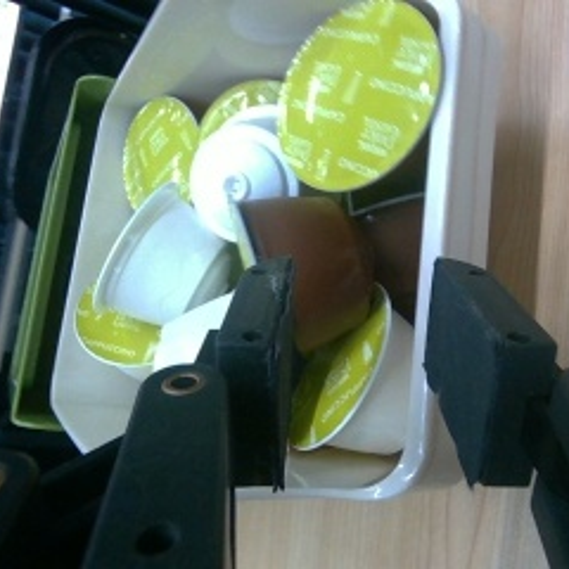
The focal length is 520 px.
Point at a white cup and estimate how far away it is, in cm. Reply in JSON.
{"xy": [167, 266], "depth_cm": 16.5}
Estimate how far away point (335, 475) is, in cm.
13.0
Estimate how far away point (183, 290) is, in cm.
16.8
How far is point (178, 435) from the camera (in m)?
0.062
